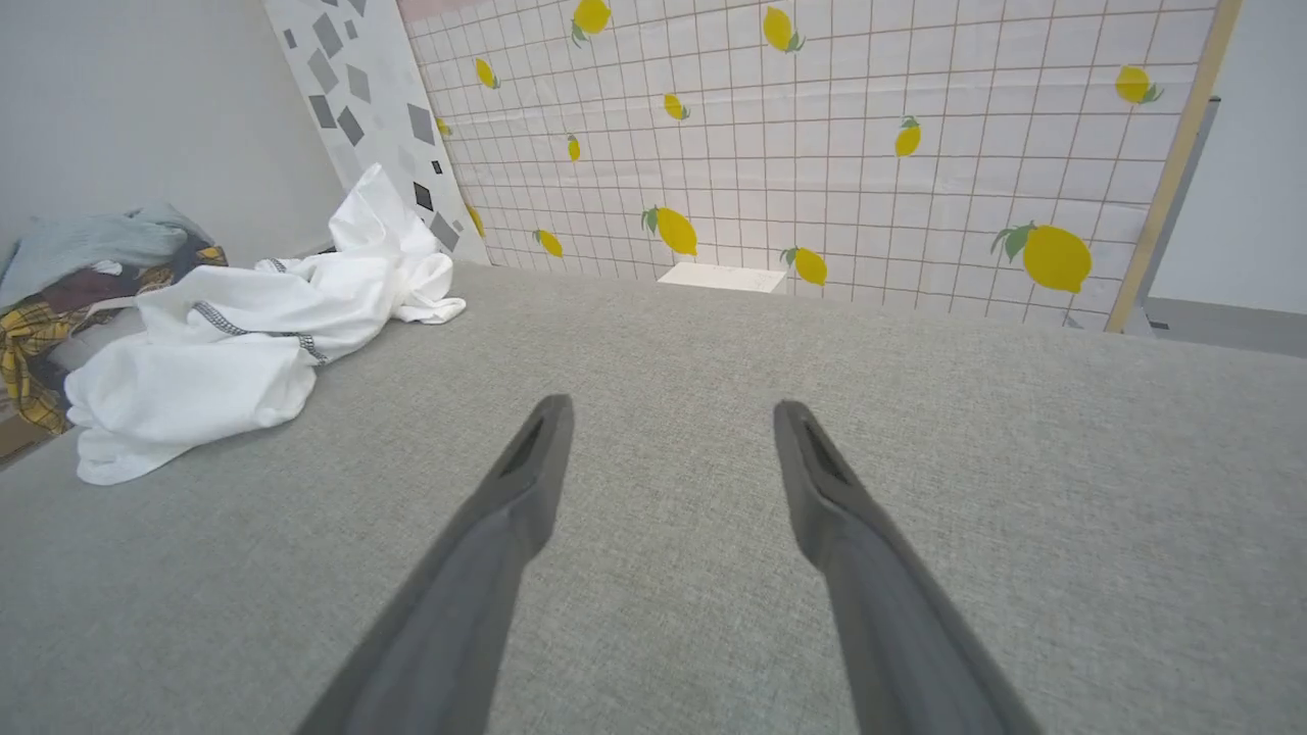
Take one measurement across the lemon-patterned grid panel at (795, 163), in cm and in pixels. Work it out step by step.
True span ≈ 121.5 cm
Edge pixels: (452, 163), (1164, 163)
Span in pixels = 1164 − 452 = 712 px
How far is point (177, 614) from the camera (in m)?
0.199
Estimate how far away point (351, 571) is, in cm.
19.9
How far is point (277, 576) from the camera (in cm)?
20.4
